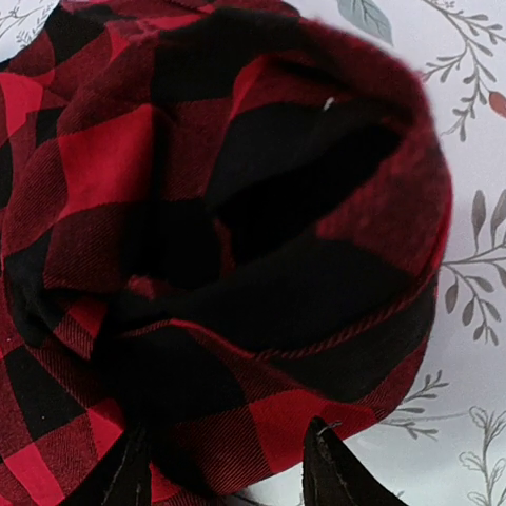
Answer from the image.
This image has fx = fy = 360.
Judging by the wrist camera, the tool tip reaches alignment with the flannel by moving up.
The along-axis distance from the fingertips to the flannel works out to 0.055 meters.
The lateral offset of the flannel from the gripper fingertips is 0.020 meters left.
